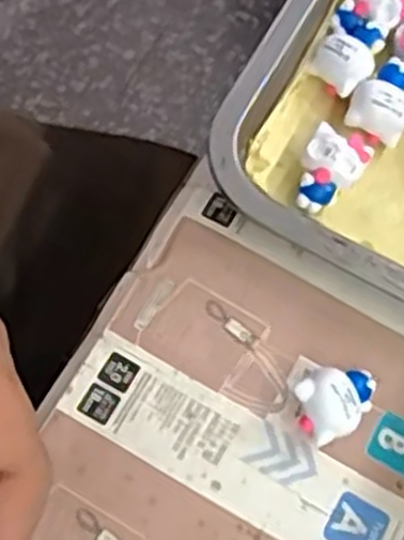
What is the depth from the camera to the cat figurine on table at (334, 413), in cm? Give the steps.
Edge pixels: (292, 389), (375, 389)
Actual size across the view ≈ 3.1 cm
Size in the image = 375 − 292 = 83 px
Focal length ≈ 850 px
Distance = focal length × actual size ÷ size in the image = 850 × 3.1 ÷ 83 = 31.7 cm
